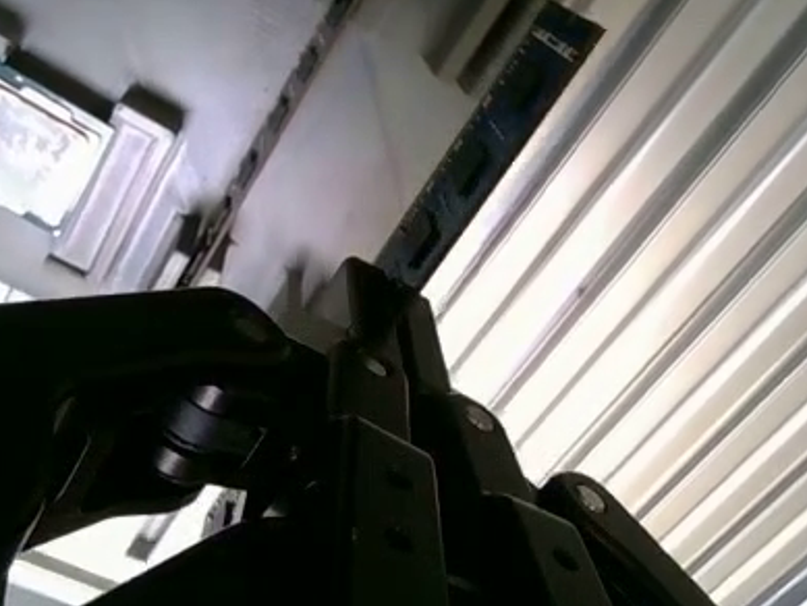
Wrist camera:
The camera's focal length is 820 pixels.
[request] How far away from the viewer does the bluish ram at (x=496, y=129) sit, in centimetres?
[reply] 13.7 cm
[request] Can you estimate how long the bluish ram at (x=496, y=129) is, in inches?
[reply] 2.1 in
